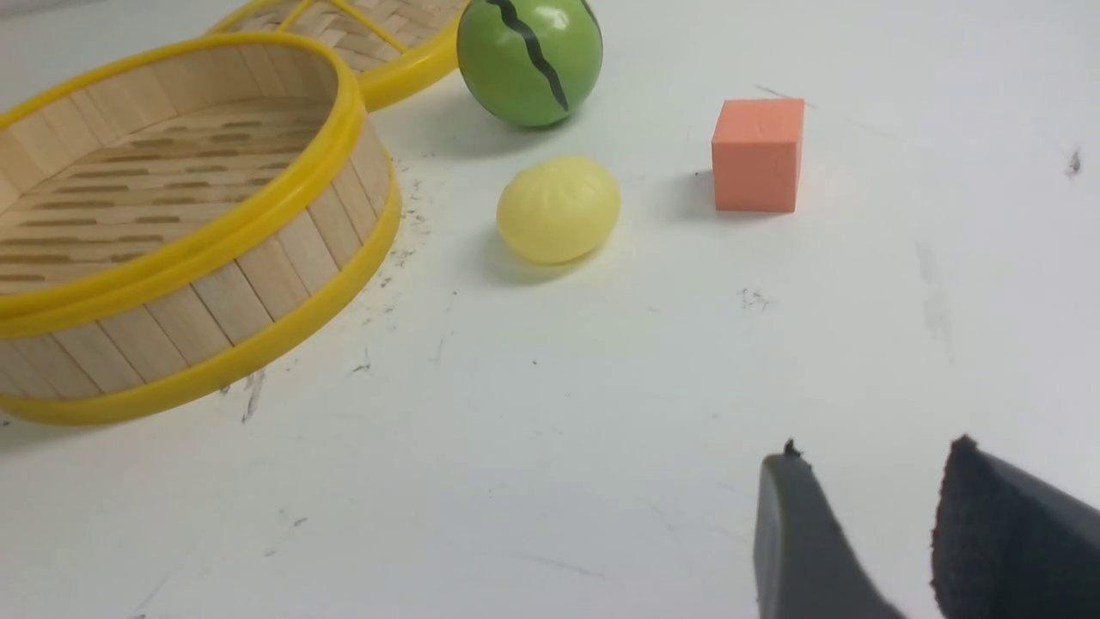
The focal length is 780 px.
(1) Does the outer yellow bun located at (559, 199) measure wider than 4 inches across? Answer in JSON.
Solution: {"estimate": false}
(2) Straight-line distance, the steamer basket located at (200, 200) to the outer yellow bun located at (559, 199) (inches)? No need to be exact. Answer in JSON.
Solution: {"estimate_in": 7}
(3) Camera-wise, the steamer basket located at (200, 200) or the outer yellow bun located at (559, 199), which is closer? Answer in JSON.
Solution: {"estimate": "outer yellow bun"}
